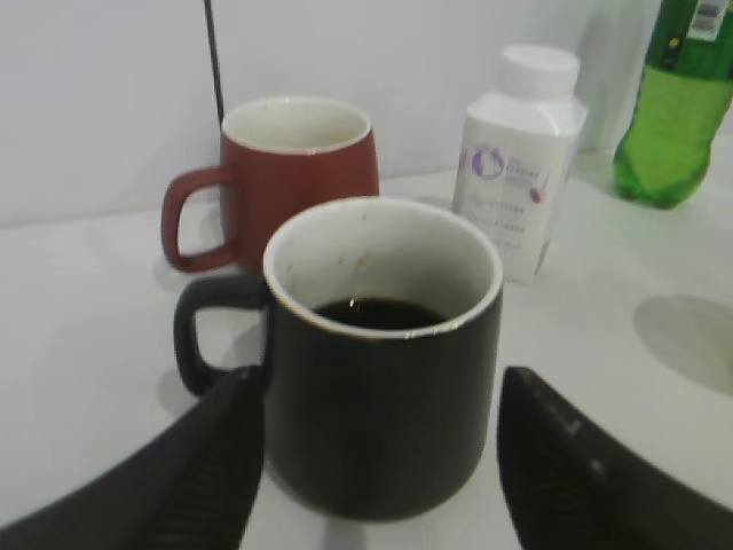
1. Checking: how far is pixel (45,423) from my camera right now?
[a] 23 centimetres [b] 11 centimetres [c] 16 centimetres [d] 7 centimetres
[a] 23 centimetres
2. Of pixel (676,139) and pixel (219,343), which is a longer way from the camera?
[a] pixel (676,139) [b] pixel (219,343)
[a] pixel (676,139)
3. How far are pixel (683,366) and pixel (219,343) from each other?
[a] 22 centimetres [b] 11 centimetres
[a] 22 centimetres
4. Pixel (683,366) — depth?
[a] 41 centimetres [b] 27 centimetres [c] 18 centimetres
[b] 27 centimetres
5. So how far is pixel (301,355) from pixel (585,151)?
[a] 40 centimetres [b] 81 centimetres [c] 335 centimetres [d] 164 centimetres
[a] 40 centimetres
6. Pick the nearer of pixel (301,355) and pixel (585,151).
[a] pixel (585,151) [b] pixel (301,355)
[b] pixel (301,355)
